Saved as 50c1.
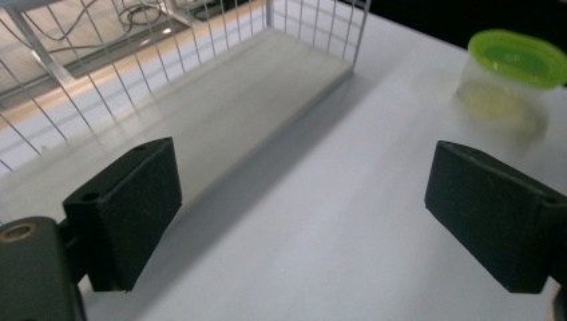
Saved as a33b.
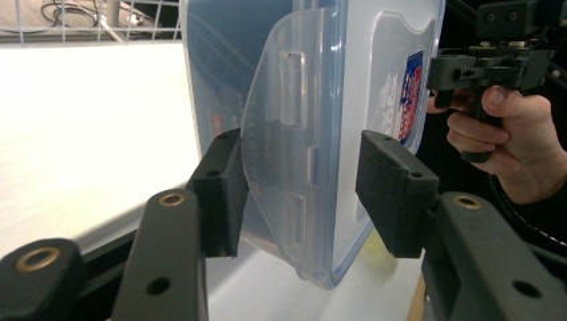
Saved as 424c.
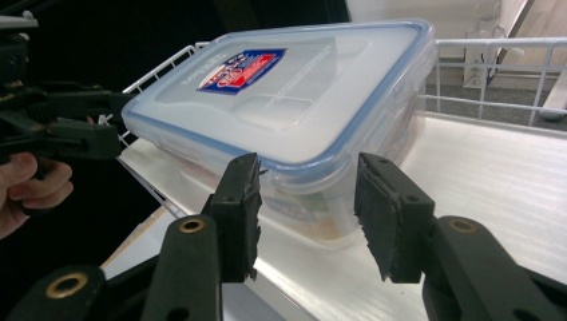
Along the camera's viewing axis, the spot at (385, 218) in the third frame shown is 0.08 m out.
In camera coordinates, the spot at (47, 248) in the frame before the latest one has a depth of 0.06 m.
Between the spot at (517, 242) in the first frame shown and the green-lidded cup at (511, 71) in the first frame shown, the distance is 0.34 m.
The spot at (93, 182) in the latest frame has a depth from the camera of 1.13 m.
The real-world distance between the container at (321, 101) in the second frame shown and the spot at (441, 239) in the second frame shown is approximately 0.06 m.
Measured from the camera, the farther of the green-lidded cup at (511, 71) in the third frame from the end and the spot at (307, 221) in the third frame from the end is the green-lidded cup at (511, 71) in the third frame from the end.
